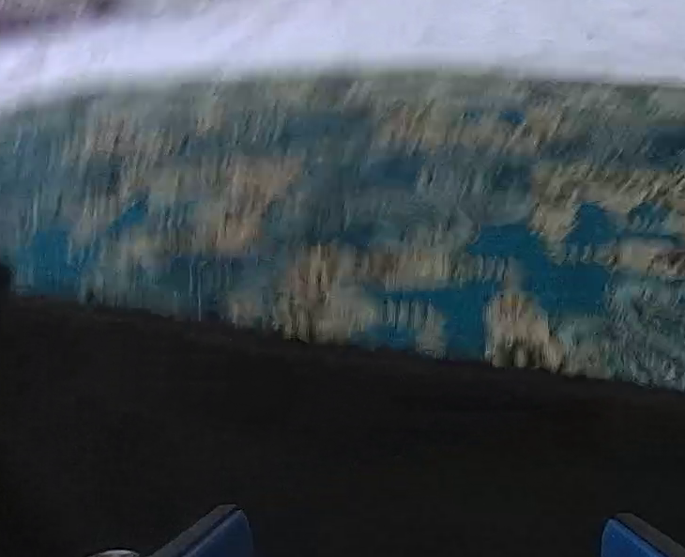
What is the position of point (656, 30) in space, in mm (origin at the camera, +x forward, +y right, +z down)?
(640, 314, -263)

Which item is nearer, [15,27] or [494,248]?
[494,248]

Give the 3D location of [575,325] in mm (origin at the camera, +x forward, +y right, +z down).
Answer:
(239, 82, 16)

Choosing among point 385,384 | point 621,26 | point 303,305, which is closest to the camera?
point 385,384

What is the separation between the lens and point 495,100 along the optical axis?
45.4cm

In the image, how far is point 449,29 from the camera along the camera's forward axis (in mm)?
652

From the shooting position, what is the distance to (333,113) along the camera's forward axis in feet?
1.465

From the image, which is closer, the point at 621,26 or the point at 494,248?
the point at 494,248

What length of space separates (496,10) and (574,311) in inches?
22.76

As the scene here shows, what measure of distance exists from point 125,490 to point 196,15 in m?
0.777

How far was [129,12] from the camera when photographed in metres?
0.943

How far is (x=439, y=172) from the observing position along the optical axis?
1.169ft

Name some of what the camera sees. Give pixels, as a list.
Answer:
- black pants (437,446)

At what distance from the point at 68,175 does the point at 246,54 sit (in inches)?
10.35

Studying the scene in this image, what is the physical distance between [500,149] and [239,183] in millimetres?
144

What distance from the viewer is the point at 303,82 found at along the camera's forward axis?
518mm

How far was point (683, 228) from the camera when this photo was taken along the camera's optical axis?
0.291 meters

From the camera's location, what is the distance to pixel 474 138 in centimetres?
39.3
